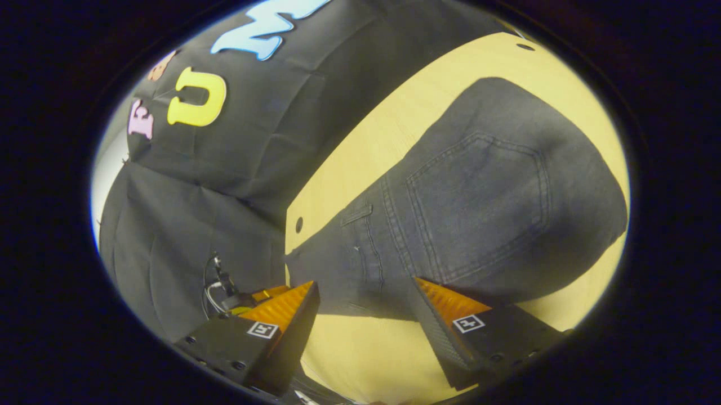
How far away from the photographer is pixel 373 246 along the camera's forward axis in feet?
0.662

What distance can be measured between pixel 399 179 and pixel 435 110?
0.518 feet

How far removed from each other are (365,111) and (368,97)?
0.195 feet

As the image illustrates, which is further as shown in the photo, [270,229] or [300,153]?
[270,229]

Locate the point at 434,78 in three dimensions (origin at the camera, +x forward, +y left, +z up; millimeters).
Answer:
(237, -138, 276)

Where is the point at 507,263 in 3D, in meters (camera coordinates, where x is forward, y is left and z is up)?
(0.083, -0.094, -0.042)

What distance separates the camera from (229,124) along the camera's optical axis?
0.480 meters

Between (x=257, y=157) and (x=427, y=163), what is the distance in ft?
2.365

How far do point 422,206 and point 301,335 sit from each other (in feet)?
0.498

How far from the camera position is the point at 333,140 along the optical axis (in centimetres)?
62.1

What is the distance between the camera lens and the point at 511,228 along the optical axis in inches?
3.40

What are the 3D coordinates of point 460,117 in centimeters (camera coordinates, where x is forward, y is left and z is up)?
(13.3, -9.4, 9.7)

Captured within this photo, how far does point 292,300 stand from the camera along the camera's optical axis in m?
0.112

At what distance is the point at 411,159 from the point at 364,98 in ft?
1.499

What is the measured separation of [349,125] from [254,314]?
63.3cm

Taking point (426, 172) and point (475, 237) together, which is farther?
point (426, 172)

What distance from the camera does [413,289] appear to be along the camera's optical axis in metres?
0.131

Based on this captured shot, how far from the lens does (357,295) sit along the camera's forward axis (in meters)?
0.219

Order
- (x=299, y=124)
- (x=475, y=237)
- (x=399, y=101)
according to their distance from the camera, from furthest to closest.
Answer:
(x=299, y=124), (x=399, y=101), (x=475, y=237)

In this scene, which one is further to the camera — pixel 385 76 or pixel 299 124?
pixel 299 124

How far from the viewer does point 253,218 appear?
897mm

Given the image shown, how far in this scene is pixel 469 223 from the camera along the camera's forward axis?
11.5 centimetres

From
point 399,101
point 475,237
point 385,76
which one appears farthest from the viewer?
point 385,76
